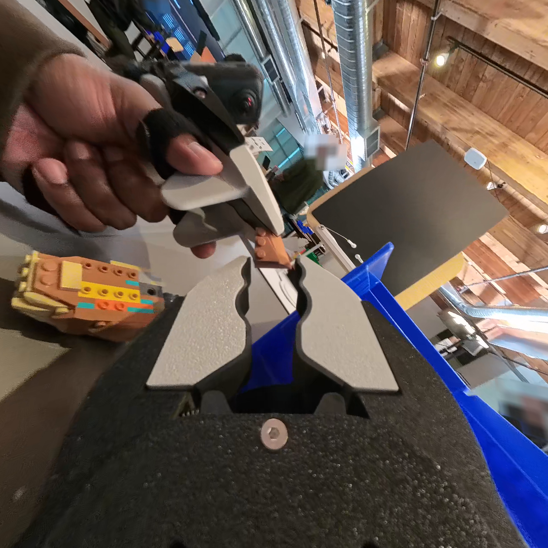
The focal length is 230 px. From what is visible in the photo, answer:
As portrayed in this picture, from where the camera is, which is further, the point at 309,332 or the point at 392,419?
the point at 309,332

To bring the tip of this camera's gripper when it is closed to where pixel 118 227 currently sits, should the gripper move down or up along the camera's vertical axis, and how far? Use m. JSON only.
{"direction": "up", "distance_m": 0.023}

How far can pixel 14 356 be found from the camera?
0.352ft

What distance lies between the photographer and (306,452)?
4.7 centimetres

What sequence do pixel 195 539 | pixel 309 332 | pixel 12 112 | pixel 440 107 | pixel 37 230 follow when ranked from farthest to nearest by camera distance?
pixel 440 107 → pixel 37 230 → pixel 12 112 → pixel 309 332 → pixel 195 539

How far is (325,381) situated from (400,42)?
4.783 meters

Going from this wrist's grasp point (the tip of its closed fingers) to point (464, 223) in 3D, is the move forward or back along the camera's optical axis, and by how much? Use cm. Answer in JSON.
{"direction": "forward", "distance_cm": 41.1}

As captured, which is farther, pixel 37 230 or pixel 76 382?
pixel 37 230

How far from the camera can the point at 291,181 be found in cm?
224.9

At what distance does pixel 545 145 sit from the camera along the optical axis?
249.5 centimetres

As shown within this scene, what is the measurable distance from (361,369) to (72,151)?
0.183 meters

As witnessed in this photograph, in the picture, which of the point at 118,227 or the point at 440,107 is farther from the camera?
the point at 440,107

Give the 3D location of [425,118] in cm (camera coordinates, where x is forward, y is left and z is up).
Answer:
(315.9, -207.7, 213.5)

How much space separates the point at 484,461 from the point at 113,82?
0.212m

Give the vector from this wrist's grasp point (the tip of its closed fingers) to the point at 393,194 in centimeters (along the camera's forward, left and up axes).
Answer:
(43.4, -30.0, 19.1)

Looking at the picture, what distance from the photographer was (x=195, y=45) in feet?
15.719

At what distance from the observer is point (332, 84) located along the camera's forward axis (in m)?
4.660

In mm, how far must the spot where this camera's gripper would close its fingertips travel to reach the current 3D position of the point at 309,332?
72

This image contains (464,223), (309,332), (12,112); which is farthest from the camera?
(464,223)

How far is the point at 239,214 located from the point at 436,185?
2.099 feet

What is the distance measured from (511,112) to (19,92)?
13.383 ft

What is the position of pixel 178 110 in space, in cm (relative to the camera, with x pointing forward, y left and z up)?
(14.2, 5.9, 10.2)

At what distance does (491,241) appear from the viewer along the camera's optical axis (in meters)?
4.031

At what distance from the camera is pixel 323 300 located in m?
0.094

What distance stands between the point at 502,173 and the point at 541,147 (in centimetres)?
37.8

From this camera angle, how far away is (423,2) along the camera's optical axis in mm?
2159

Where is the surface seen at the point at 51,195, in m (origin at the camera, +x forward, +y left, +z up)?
(0.130, 0.126, 0.044)
